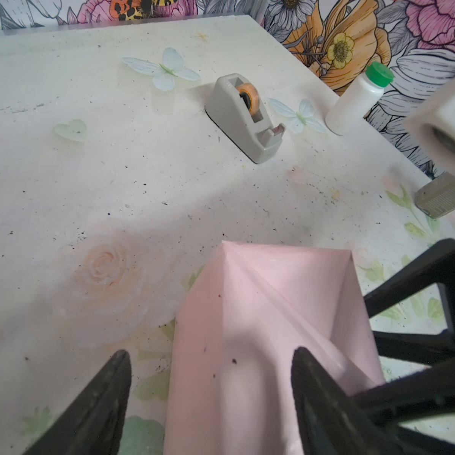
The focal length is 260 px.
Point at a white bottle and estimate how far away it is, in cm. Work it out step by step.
Pixel: (364, 90)
Opposite edges: (347, 88), (370, 108)
Span in pixels = √((370 − 347)² + (108 − 88)²) = 30 px
Actual span ≈ 4.9 cm
Depth = focal length × actual span / span in pixels = 260 × 4.9 / 30 = 42.5 cm
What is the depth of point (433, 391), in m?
0.085
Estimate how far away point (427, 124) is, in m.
0.107
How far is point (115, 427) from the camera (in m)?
0.081
